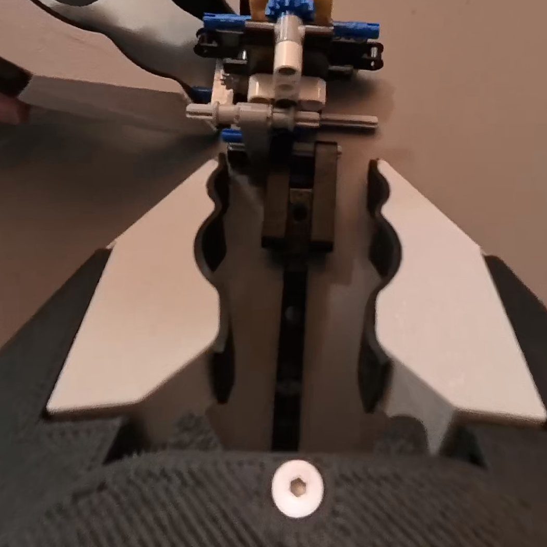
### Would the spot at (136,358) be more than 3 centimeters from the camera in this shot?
yes

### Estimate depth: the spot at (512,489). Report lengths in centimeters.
5.4

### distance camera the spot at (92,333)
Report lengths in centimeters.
7.9

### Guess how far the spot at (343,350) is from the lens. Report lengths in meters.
0.149

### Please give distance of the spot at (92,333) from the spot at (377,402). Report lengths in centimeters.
5.3

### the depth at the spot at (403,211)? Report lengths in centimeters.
10.2

